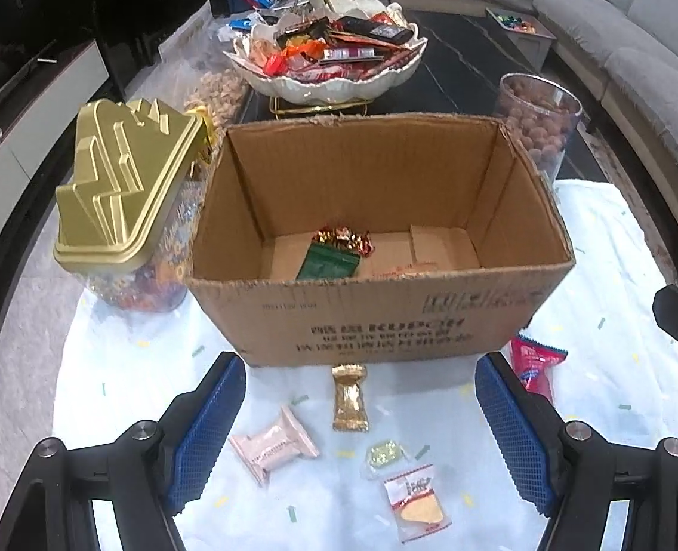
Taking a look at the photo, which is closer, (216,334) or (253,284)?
(253,284)

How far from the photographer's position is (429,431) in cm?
28.5

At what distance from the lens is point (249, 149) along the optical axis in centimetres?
28.9

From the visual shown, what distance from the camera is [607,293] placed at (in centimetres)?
33.6

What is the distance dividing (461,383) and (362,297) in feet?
0.530

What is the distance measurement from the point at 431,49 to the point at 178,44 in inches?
20.37

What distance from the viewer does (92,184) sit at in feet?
0.849

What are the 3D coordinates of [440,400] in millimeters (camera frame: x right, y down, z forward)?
(87, 110, 299)

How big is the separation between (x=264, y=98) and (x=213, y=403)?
590mm

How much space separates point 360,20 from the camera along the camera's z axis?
19.04 inches

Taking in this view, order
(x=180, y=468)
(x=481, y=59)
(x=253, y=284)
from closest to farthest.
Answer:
(x=180, y=468) → (x=253, y=284) → (x=481, y=59)

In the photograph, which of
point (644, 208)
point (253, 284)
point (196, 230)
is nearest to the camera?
point (253, 284)

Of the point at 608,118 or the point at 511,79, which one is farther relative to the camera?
the point at 608,118

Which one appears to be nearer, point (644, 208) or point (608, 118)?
point (644, 208)

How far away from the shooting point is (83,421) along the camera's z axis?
294mm

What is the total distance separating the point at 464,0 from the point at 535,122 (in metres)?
1.628

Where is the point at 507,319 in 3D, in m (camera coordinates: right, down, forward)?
(0.121, 0.032, 0.244)

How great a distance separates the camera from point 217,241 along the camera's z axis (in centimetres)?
25.2

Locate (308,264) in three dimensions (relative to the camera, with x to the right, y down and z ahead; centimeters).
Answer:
(-2.9, -1.0, 35.1)

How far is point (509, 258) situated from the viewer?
288mm

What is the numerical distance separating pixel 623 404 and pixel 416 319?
0.257 m

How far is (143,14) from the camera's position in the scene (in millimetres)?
1351

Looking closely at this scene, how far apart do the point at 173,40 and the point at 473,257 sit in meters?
0.477
